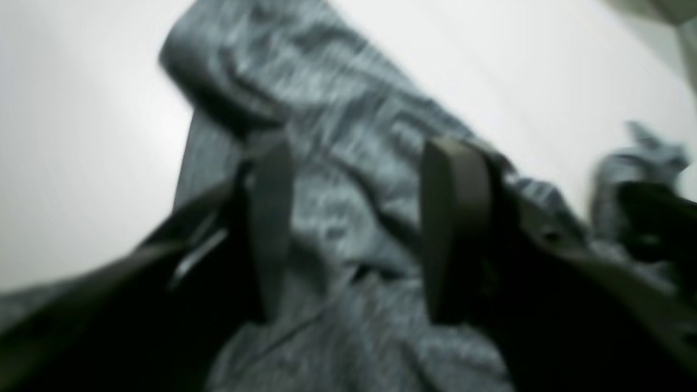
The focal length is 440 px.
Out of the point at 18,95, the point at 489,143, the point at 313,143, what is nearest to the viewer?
the point at 18,95

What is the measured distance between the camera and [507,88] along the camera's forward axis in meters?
0.351

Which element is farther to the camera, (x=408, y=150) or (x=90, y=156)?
(x=408, y=150)

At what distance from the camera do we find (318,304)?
0.196 m

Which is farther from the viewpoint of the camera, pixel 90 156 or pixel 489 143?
pixel 489 143

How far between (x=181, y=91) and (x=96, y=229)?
0.241 feet

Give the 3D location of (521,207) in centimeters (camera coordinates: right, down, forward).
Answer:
(3.5, 0.2, 8.8)

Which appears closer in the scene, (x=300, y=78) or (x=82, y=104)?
(x=82, y=104)

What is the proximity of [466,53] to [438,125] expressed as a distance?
86 millimetres

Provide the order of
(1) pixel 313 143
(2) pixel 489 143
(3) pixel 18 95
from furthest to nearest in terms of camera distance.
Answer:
(2) pixel 489 143 > (1) pixel 313 143 > (3) pixel 18 95

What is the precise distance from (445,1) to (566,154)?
0.162 metres

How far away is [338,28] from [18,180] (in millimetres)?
186

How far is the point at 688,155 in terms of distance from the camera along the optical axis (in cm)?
51.1

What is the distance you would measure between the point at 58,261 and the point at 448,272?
0.142 metres

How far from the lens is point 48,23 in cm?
18.5

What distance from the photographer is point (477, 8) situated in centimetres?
36.5

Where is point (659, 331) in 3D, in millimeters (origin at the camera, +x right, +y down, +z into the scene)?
(40, 18, 56)

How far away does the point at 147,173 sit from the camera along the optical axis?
0.612 feet

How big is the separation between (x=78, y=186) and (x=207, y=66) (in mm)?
82

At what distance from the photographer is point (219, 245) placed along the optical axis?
85mm

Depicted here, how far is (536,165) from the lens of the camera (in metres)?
0.336

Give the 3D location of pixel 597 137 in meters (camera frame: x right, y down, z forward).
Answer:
(0.235, -0.055, 0.407)

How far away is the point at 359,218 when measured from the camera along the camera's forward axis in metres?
0.226
